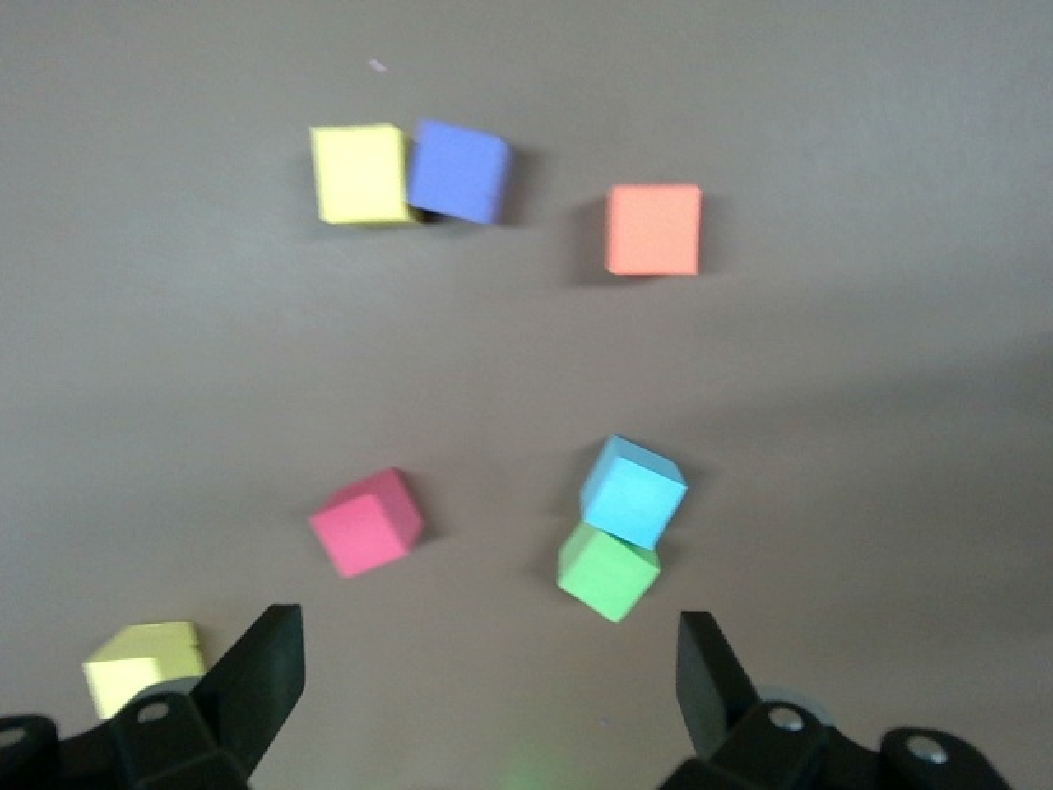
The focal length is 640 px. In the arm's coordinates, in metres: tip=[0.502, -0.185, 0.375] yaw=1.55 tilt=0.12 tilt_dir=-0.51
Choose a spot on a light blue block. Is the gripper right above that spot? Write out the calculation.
Light blue block: at (634, 489)
Going straight down, the gripper lands at: (543, 389)
Gap right in the image ≈ 0.070 m
Gap up in the image ≈ -0.069 m
Image right, in the arm's axes = (cos(yaw), sin(yaw)) = (cos(1.55), sin(1.55)) = (0.021, 1.000)
Image up, in the arm's axes = (-sin(yaw), cos(yaw)) = (-1.000, 0.021)
Move = gap right × image right + gap up × image up = 0.070 × (0.021, 1.000) + (-0.069) × (-1.000, 0.021) = (0.070, 0.069) m
Goal = tip + move = (0.502, -0.185) + (0.070, 0.069) = (0.572, -0.116) m
Distance to move = √(0.070² + 0.069²) = 0.098 m
Lined up (within 0.02 m)? 0.098 ≥ 0.02, so no
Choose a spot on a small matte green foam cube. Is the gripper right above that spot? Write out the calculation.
Small matte green foam cube: at (604, 571)
Going straight down, the gripper lands at: (543, 389)
Gap right in the image ≈ 0.048 m
Gap up in the image ≈ -0.137 m
Image right, in the arm's axes = (cos(yaw), sin(yaw)) = (cos(1.55), sin(1.55)) = (0.021, 1.000)
Image up, in the arm's axes = (-sin(yaw), cos(yaw)) = (-1.000, 0.021)
Move = gap right × image right + gap up × image up = 0.048 × (0.021, 1.000) + (-0.137) × (-1.000, 0.021) = (0.138, 0.045) m
Goal = tip + move = (0.502, -0.185) + (0.138, 0.045) = (0.640, -0.140) m
Distance to move = √(0.138² + 0.045²) = 0.145 m
Lined up (within 0.02 m)? 0.145 ≥ 0.02, so no
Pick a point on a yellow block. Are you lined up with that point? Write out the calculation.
Yellow block: at (359, 160)
Going straight down, the gripper lands at: (543, 389)
Gap right in the image ≈ -0.123 m
Gap up in the image ≈ 0.175 m
Image right, in the arm's axes = (cos(yaw), sin(yaw)) = (cos(1.55), sin(1.55)) = (0.021, 1.000)
Image up, in the arm's axes = (-sin(yaw), cos(yaw)) = (-1.000, 0.021)
Move = gap right × image right + gap up × image up = -0.123 × (0.021, 1.000) + 0.175 × (-1.000, 0.021) = (-0.178, -0.119) m
Goal = tip + move = (0.502, -0.185) + (-0.178, -0.119) = (0.324, -0.304) m
Distance to move = √((-0.178)² + (-0.119)²) = 0.214 m
Lined up (within 0.02 m)? 0.214 ≥ 0.02, so no
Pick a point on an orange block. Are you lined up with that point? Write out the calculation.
Orange block: at (652, 218)
Going straight down, the gripper lands at: (543, 389)
Gap right in the image ≈ 0.080 m
Gap up in the image ≈ 0.132 m
Image right, in the arm's axes = (cos(yaw), sin(yaw)) = (cos(1.55), sin(1.55)) = (0.021, 1.000)
Image up, in the arm's axes = (-sin(yaw), cos(yaw)) = (-1.000, 0.021)
Move = gap right × image right + gap up × image up = 0.080 × (0.021, 1.000) + 0.132 × (-1.000, 0.021) = (-0.130, 0.083) m
Goal = tip + move = (0.502, -0.185) + (-0.130, 0.083) = (0.372, -0.102) m
Distance to move = √((-0.130)² + 0.083²) = 0.154 m
Lined up (within 0.02 m)? 0.154 ≥ 0.02, so no
